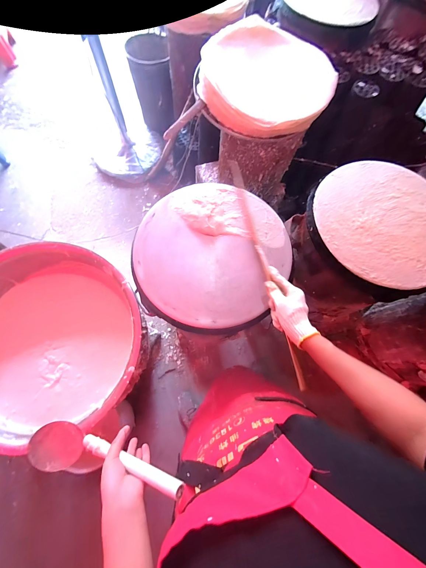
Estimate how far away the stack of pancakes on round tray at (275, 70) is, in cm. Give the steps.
Edge pixels: (198, 77), (337, 77)
Real span ~ 41.2 cm
Span in pixels = 337 - 198 = 139 px
Focal length ~ 240 px
Distance from the camera = focal length * real span / span in pixels = 240 * 41.2 / 139 = 71.1 cm
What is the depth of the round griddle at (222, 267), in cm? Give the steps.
Edge pixels: (131, 258), (292, 258)
Real span ~ 38.1 cm
Span in pixels = 292 - 131 = 161 px
Distance from the camera = focal length * real span / span in pixels = 240 * 38.1 / 161 = 56.8 cm
